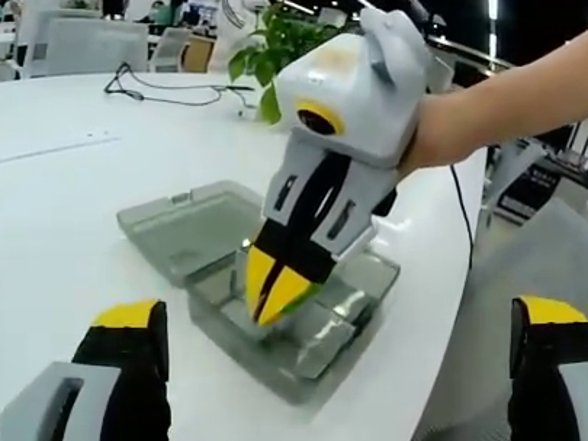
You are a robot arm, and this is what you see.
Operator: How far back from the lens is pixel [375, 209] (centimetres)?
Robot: About 18.0 centimetres.
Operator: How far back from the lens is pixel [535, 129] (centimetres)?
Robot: About 18.3 centimetres.
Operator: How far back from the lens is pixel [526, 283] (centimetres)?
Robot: About 24.8 centimetres.
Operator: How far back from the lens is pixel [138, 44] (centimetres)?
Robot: About 95.2 centimetres.
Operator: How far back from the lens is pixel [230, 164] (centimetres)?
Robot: About 49.0 centimetres.
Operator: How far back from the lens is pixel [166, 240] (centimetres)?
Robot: About 26.5 centimetres.
